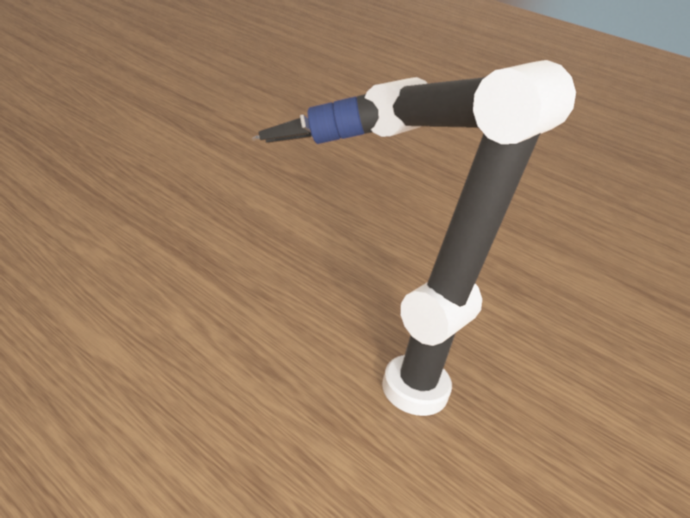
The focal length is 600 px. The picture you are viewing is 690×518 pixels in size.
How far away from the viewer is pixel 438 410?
3.352 ft

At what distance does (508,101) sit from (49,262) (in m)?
0.937

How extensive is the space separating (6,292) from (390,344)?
718 millimetres

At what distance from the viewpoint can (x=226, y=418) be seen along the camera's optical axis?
945 millimetres

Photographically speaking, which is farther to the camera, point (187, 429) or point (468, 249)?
point (187, 429)

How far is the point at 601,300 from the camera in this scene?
4.606ft

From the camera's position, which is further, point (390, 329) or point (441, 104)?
point (390, 329)

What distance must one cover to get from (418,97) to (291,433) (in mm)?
562

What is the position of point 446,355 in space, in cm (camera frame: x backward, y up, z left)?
(-98.3, -15.7, -16.6)

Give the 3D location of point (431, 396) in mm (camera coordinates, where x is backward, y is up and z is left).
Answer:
(-1008, -231, -146)

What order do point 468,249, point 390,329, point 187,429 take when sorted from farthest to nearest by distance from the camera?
point 390,329 > point 187,429 > point 468,249

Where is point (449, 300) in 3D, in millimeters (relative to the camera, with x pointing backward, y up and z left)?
(-906, -63, -158)

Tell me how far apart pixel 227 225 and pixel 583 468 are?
0.898 meters

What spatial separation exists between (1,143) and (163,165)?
16.30 inches

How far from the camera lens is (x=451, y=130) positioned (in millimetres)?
2189

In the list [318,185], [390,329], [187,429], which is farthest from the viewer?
[318,185]

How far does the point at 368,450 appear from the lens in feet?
3.079

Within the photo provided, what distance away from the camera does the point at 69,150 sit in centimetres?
159.2

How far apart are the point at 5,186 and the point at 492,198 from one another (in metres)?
1.159

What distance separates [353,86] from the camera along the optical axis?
242.9cm

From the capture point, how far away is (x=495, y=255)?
150.0 cm

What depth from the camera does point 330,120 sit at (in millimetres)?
1060

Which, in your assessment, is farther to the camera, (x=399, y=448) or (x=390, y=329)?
(x=390, y=329)
